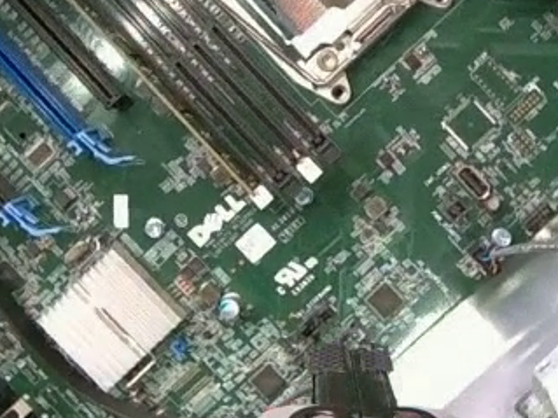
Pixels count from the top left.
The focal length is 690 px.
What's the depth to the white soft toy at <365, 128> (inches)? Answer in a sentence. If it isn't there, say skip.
skip
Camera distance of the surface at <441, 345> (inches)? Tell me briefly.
Somewhere near 11.9 inches.
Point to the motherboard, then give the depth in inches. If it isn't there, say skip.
<336, 135>, 11.0 inches
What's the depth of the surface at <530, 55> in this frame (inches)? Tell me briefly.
Somewhere near 10.6 inches.
